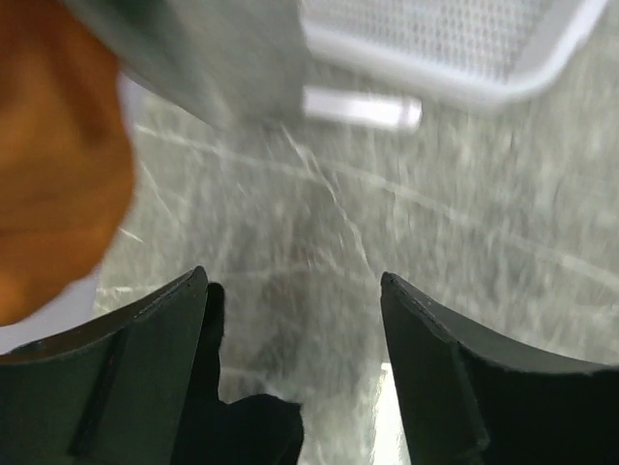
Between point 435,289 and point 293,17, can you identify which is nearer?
point 293,17

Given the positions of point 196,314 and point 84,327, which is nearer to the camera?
point 84,327

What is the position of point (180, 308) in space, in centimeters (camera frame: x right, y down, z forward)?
(-4.1, 2.3, 12.0)

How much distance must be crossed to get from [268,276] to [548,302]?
0.283 metres

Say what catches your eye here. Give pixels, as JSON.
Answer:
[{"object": "underwear", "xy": [244, 429]}]

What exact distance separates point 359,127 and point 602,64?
0.812 feet

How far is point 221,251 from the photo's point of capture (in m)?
0.464

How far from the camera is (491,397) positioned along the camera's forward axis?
6.0 cm

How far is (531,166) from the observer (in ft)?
1.227

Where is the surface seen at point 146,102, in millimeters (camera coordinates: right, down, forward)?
(-241, -198, 562)

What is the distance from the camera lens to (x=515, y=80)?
0.294 m

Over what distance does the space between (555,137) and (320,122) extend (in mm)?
250

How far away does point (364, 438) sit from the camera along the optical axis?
0.367m

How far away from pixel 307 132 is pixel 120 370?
41.3 centimetres

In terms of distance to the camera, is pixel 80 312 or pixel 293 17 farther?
pixel 80 312

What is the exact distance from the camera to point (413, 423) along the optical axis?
10.6 centimetres

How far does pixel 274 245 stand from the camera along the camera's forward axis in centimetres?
44.4

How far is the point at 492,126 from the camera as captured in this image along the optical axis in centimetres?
39.5
